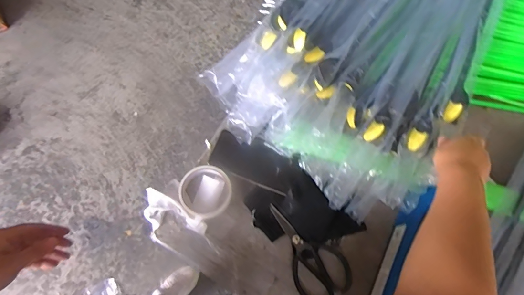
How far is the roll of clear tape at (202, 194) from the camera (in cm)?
58.6
